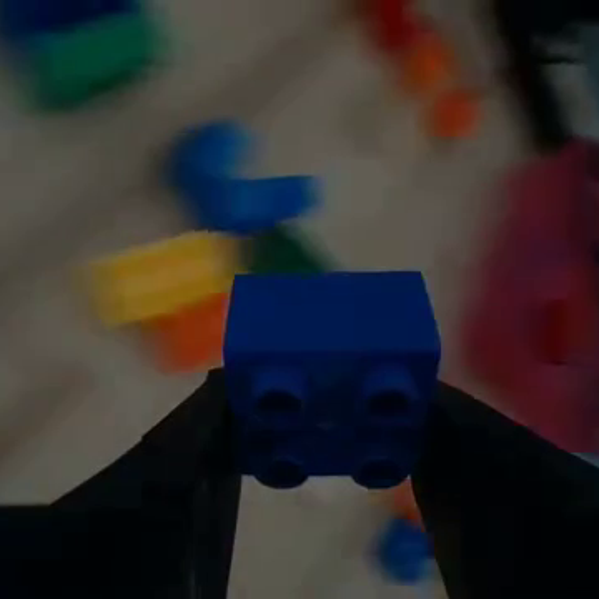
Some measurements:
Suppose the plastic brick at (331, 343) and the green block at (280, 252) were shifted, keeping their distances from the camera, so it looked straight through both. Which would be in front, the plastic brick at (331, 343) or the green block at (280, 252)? The plastic brick
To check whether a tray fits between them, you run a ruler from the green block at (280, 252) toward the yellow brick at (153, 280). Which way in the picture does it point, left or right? Left
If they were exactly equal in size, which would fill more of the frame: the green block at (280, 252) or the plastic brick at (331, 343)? The plastic brick
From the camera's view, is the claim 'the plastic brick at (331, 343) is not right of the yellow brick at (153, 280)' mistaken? Yes
